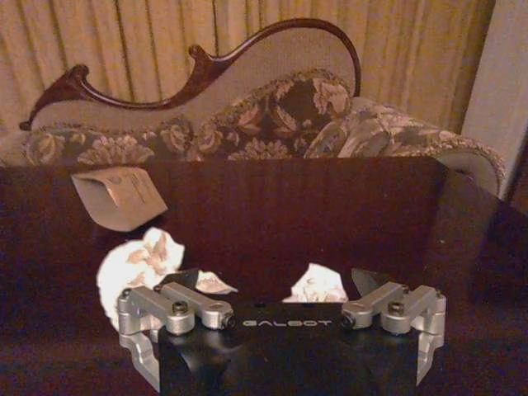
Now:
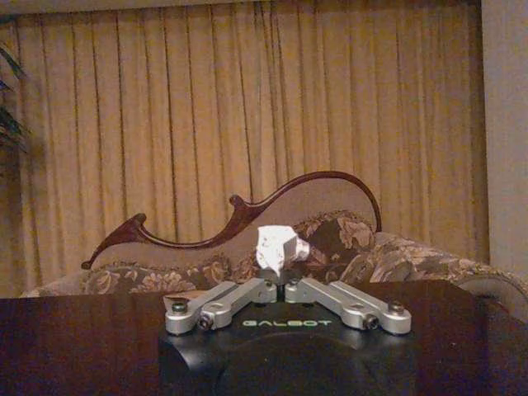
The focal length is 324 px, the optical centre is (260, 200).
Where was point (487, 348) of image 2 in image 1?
[480, 249]
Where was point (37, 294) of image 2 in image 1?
out of view
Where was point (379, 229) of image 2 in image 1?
[357, 93]
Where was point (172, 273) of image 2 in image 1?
[126, 137]
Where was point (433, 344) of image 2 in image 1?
[417, 243]
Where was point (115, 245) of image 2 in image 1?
[56, 103]
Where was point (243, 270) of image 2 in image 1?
[205, 134]
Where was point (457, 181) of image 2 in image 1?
[450, 41]
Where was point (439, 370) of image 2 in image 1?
[424, 281]
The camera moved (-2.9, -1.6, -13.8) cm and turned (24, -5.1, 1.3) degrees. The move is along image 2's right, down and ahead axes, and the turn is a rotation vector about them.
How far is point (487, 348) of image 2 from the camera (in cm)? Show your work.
Match in image 1: (480, 249)
Lens distortion: small
Without the rotation = (480, 249) rotated by (-24, 5.1, -1.3) degrees = (574, 411)
Disparity in x = 574 − 487 = 87 px
Pixels from centre = 574 − 260 = 314 px
Depth = (focal length × move right − pixels from centre × move ahead) ÷ disparity = (324 × (-2.9) − 314 × (-13.8)) ÷ 87 = (-939.6 − (-4333.2)) ÷ 87 = 3393.6 ÷ 87 = 39.0 cm
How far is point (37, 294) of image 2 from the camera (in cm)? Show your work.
Match in image 1: out of view, so can't triangulate
Estimated depth ≈ 138.0 cm
